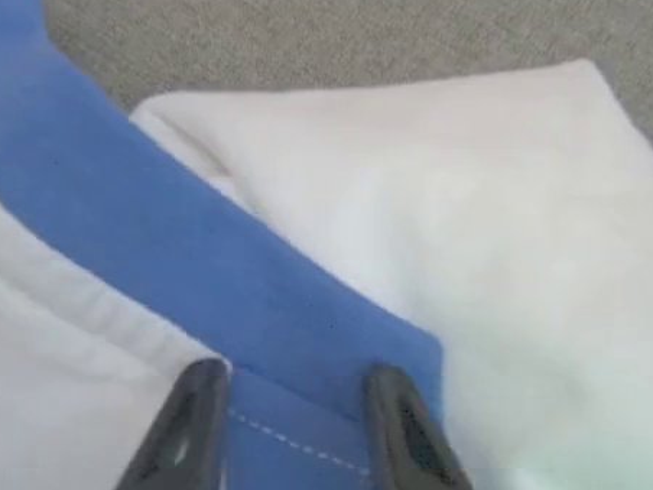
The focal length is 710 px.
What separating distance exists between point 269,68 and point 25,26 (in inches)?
2.20

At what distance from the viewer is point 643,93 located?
0.18 m

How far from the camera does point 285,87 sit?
16.9 centimetres

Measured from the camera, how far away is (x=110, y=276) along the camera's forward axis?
112 mm

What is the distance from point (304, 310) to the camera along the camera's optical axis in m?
0.11

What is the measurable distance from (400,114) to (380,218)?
2.2cm

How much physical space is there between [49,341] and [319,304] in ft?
0.14

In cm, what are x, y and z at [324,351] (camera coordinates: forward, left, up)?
(11.0, 0.0, -1.7)

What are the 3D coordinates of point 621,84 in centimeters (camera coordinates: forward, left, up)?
(17.9, -7.0, 3.8)

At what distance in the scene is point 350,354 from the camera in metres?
0.11

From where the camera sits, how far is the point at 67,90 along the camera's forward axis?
0.398 ft

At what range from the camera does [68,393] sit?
10.8 cm

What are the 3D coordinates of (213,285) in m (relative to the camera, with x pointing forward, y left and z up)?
(0.112, 0.018, -0.006)

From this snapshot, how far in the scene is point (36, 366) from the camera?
0.359ft

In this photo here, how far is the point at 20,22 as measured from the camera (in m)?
0.14
